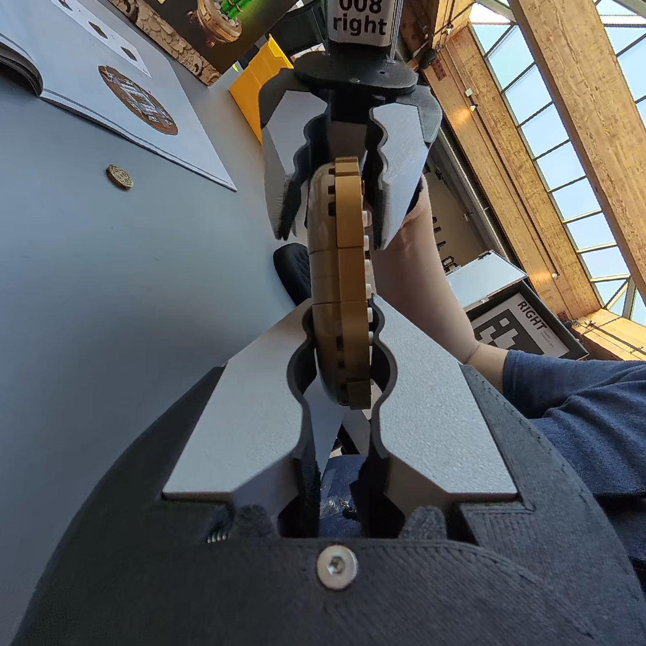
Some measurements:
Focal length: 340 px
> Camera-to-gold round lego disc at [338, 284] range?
About 10.3 cm.
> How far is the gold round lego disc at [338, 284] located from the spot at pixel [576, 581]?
About 8.2 cm.
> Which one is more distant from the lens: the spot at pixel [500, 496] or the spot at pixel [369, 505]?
The spot at pixel [369, 505].
